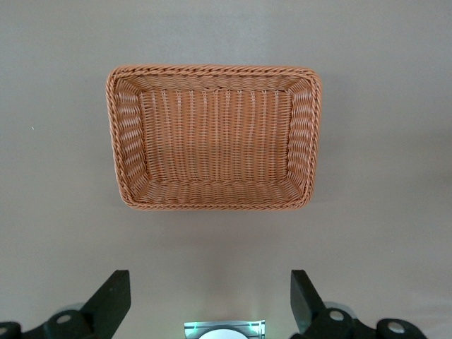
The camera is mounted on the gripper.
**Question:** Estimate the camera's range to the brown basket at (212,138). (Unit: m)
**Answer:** Somewhere near 0.512 meters.

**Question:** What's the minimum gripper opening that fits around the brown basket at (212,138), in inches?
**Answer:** I'd say 9.4 inches.

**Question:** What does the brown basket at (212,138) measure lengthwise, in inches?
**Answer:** It measures roughly 13.5 inches.

